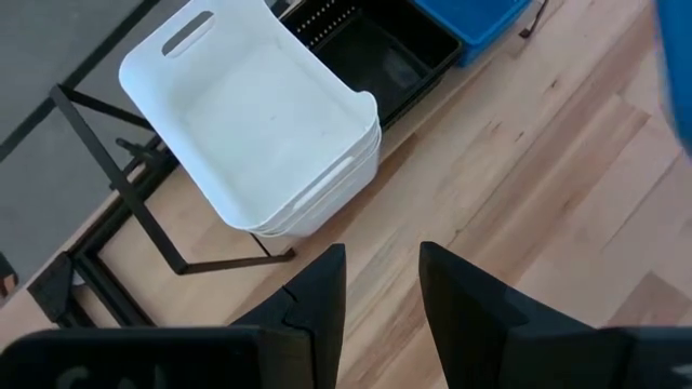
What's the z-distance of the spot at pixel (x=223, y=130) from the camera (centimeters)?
35.1 cm
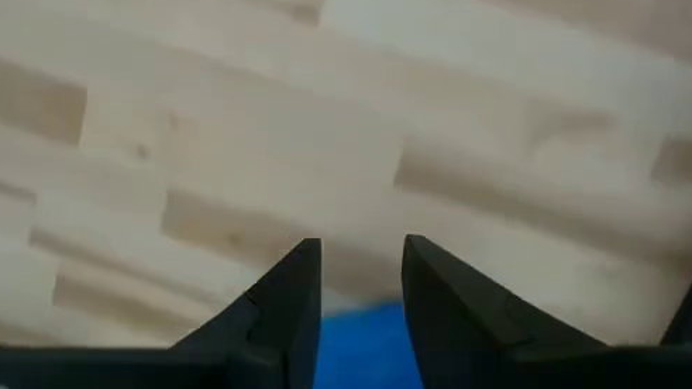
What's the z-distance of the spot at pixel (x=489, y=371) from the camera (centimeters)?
6.6 cm
